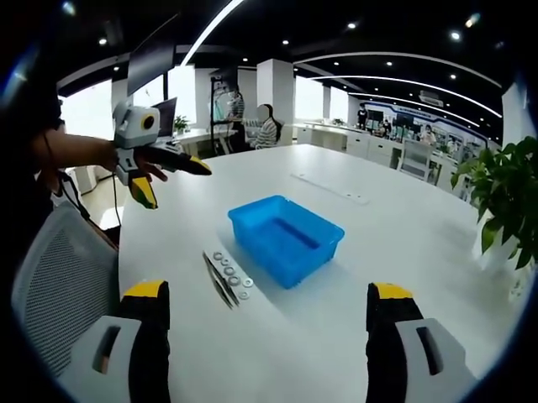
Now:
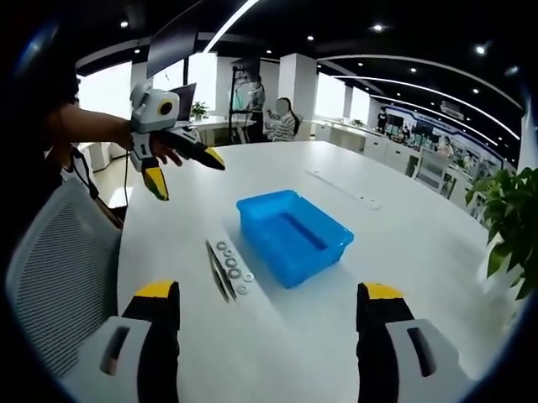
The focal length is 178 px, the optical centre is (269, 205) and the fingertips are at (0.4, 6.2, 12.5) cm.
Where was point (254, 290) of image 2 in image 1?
[254, 295]
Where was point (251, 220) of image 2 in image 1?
[245, 228]
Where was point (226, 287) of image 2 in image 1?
[228, 294]
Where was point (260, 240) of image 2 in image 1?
[255, 246]
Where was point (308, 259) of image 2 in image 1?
[303, 259]
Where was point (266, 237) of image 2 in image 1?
[260, 243]
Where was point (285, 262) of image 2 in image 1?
[282, 264]
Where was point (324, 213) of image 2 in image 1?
[314, 214]
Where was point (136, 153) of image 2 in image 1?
[122, 166]
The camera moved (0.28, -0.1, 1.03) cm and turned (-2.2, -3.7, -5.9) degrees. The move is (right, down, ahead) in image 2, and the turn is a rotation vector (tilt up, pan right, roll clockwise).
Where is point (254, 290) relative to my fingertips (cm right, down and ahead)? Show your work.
Same point in image 1: (254, 295)
Lens distortion: small
Without the rotation = (254, 295) rotated by (2.2, 3.7, 5.9) degrees = (257, 285)
Shift in y = 285 - 290 = -5 px, too small to triangulate
Estimated depth ≈ 21.4 cm
Right of the camera ≈ -2.1 cm
Down from the camera ≈ 11.3 cm
Offset = (right, down, depth) - fingertips = (-2.1, 11.3, 21.4) - (0.4, 6.2, 12.5) = (-2.5, 5.1, 8.9) cm
Between the fingers? no
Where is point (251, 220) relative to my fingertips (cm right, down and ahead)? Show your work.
Same point in image 1: (245, 228)
Lens distortion: small
Without the rotation = (245, 228) rotated by (2.2, 3.7, 5.9) degrees = (255, 219)
Shift in x = 255 - 251 = 4 px, too small to triangulate
Estimated depth ≈ 26.2 cm
Right of the camera = (x - centre x) * depth / focal length = (251 - 269) * 26.2 / 178 = -2.6 cm
Down from the camera = (y - centre y) * depth / focal length = (220 - 205) * 26.2 / 178 = 2.2 cm
Offset = (right, down, depth) - fingertips = (-2.6, 2.2, 26.2) - (0.4, 6.2, 12.5) = (-3.0, -4.0, 13.7) cm
Between the fingers? no
